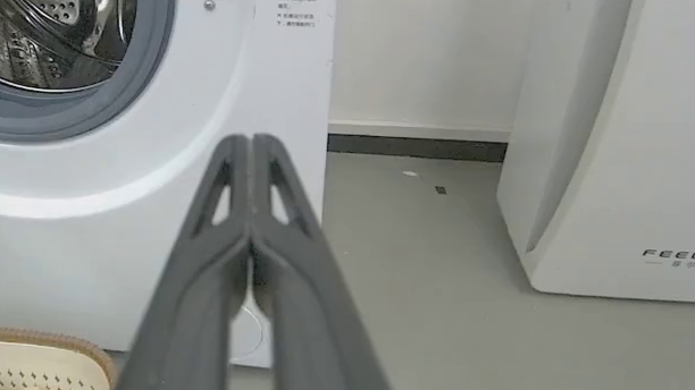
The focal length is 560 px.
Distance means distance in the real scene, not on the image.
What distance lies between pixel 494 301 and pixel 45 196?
0.605 meters

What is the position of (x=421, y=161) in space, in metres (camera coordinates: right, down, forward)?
(0.138, -0.067, 1.111)

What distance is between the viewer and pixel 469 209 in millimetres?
1005

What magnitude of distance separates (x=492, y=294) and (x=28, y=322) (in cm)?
61.1

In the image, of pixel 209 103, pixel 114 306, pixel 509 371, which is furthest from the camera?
pixel 509 371

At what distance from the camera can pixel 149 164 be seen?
51.8 cm

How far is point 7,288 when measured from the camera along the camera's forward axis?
23.46 inches

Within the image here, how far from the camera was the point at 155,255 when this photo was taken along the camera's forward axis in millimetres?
566

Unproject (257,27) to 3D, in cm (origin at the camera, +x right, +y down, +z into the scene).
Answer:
(-6.9, -13.1, 42.2)

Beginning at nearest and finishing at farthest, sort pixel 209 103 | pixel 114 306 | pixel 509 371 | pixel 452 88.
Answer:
1. pixel 209 103
2. pixel 114 306
3. pixel 509 371
4. pixel 452 88

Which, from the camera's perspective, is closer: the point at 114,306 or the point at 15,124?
the point at 15,124

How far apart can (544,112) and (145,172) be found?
0.524 metres

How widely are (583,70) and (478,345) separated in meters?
0.360

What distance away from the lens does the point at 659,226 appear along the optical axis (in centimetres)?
75.4

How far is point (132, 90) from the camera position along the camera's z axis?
47.0cm

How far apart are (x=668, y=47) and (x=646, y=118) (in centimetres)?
8.3

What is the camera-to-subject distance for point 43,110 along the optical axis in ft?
1.652

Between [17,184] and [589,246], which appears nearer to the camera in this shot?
[17,184]

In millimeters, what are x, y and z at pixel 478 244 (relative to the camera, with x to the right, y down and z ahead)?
(197, 72, 935)

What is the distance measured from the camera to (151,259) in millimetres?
568

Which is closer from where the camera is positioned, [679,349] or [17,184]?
[17,184]

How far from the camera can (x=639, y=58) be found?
0.612 meters

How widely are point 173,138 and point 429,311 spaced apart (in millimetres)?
459
